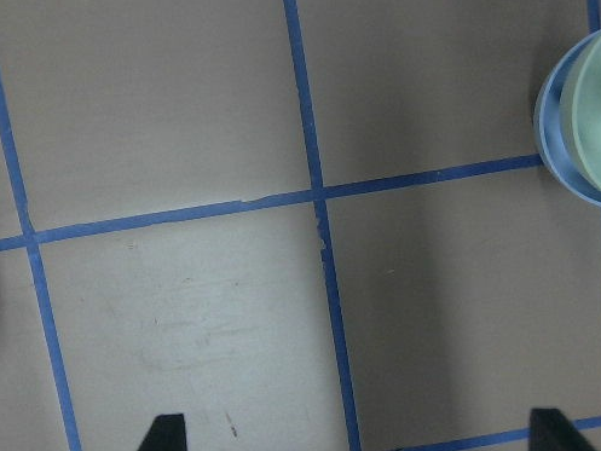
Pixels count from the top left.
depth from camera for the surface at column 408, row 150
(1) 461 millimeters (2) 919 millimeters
1
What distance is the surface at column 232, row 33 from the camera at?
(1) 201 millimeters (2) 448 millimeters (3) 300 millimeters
2
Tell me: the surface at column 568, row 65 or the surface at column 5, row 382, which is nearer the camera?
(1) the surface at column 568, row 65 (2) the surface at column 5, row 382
1
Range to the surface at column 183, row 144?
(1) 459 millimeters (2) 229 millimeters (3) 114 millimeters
1
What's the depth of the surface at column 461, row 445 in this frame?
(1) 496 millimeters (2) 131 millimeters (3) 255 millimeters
1
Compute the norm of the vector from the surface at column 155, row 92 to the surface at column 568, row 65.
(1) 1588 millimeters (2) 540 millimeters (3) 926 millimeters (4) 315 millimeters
4
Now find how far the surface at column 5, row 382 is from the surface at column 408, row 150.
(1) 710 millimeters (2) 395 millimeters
2
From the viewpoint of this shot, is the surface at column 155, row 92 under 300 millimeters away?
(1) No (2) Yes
1
